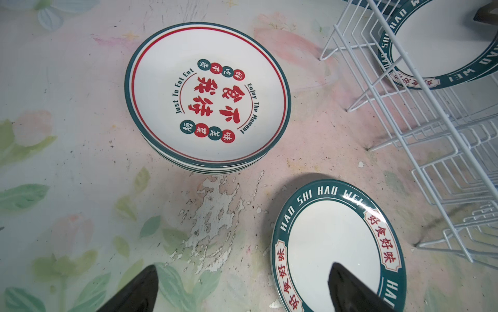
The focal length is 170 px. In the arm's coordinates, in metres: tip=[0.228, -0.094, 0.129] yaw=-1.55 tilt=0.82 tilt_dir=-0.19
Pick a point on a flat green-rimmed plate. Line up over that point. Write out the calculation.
Flat green-rimmed plate: at (331, 243)
Going straight down, the gripper lands at: (217, 251)
Error right in the image ~ 0.154 m
Error up in the image ~ 0.006 m
Image right, in the arm's axes = (cos(yaw), sin(yaw)) = (cos(-1.55), sin(-1.55)) = (0.021, -1.000)
Image up, in the arm's axes = (-sin(yaw), cos(yaw)) = (1.000, 0.021)
Move = error right * image right + error up * image up = 0.154 * (0.021, -1.000) + 0.006 * (1.000, 0.021) = (0.009, -0.154) m
Goal = tip + move = (0.228, -0.094) + (0.009, -0.154) = (0.237, -0.248) m
Distance to move = sqrt(0.009**2 + (-0.154)**2) = 0.154 m
Lined up already (within 0.02 m)? 0.154 >= 0.02, so no
